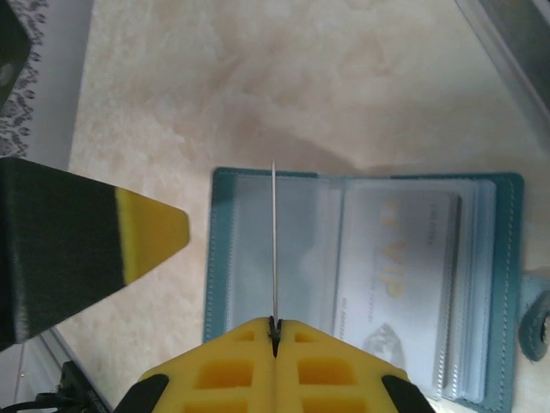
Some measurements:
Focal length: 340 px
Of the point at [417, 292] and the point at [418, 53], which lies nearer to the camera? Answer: It looks like the point at [417, 292] is nearer.
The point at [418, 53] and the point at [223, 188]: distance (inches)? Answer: My estimate is 5.0 inches.
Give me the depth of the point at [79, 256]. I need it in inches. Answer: 4.5 inches from the camera.
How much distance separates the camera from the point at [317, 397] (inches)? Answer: 2.3 inches or so.
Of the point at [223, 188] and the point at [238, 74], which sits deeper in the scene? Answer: The farther one is the point at [238, 74].
